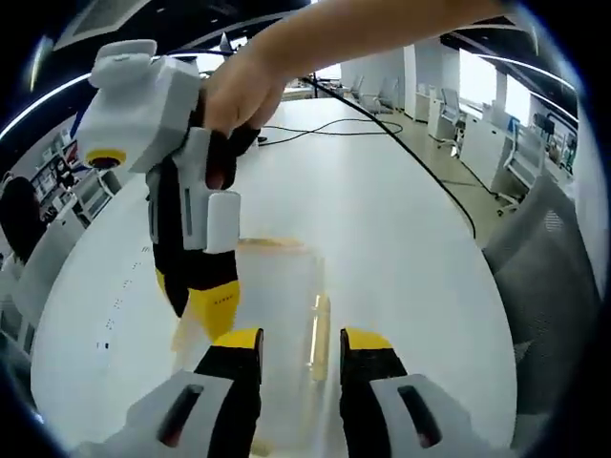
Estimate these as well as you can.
Is the white table at (401, 239) less than 40 cm away from where the picture was taken? Return a boolean.

True

For the surface at (296, 342) and the surface at (304, 93), which is farther from the camera?

The surface at (304, 93).

Where along the depth axis is the yellow latch at (320, 329), counting from the camera?

Approximately 19.3 cm.

Where along the depth axis is the surface at (321, 318), counting from the camera?

Approximately 20.2 cm.

